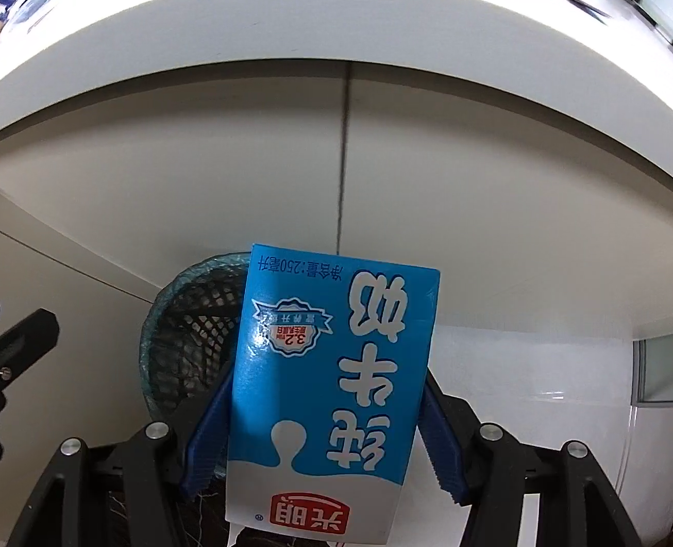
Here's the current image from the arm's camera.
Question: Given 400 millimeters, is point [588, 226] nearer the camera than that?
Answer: yep

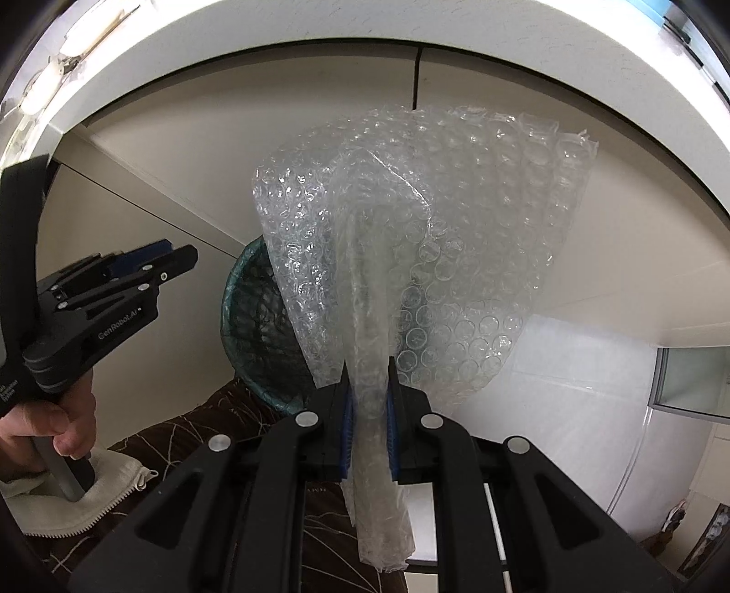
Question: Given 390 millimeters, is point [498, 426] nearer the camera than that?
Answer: nope

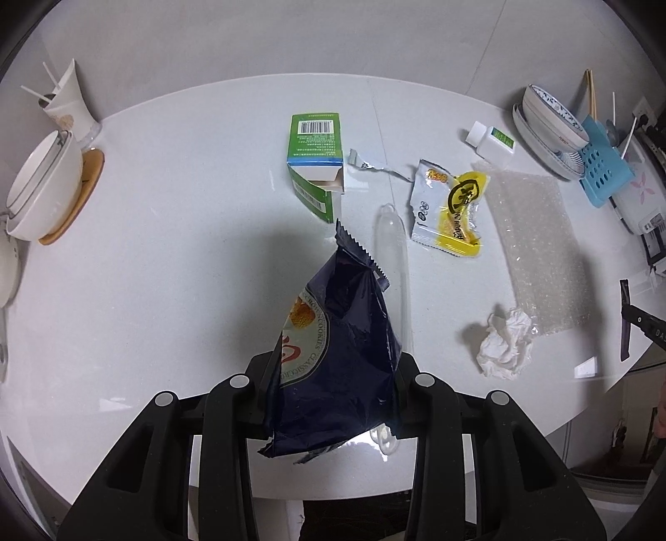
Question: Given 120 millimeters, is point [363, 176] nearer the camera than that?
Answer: nope

